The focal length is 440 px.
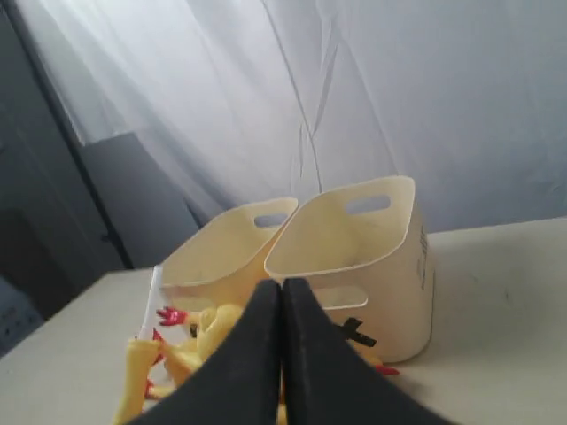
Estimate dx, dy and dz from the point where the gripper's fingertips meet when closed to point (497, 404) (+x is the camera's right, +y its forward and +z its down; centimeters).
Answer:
(20.4, 29.6, 16.7)

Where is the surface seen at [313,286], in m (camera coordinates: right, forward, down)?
(0.035, 0.487, 0.103)

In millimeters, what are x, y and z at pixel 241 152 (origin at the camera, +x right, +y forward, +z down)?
(-96, 1033, -98)

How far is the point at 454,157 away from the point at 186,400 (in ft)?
2.670

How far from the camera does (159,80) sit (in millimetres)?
1052

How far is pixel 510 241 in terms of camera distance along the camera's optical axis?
0.638m

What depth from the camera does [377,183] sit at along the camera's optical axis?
669 mm

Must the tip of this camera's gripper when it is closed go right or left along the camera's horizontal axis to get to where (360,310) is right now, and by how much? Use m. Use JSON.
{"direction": "right", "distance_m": 0.087}

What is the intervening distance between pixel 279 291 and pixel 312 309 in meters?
0.013

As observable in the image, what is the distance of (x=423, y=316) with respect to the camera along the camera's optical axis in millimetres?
518

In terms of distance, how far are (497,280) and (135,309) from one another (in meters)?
0.690

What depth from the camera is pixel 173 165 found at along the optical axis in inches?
46.95

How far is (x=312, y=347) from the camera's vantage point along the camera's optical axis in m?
0.081

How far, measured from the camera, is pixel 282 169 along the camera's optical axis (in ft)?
3.265

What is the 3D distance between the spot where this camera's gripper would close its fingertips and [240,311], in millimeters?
399

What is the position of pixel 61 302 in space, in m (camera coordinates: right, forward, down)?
(-0.992, 1.983, 0.487)

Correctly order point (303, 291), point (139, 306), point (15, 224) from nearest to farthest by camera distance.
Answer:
point (303, 291) → point (139, 306) → point (15, 224)

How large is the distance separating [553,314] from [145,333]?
18.18 inches

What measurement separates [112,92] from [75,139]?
0.216 m

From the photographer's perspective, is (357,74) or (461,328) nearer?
(461,328)

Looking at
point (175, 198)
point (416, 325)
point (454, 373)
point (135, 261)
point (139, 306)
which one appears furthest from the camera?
point (135, 261)

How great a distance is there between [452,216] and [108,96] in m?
0.904

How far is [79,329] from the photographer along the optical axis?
936 millimetres

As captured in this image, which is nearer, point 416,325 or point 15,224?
point 416,325

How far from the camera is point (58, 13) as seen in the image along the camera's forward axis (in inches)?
43.26

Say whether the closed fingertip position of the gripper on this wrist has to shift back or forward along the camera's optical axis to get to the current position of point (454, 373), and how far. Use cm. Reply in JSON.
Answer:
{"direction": "forward", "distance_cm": 34.7}

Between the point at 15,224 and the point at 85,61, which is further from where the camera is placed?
the point at 15,224
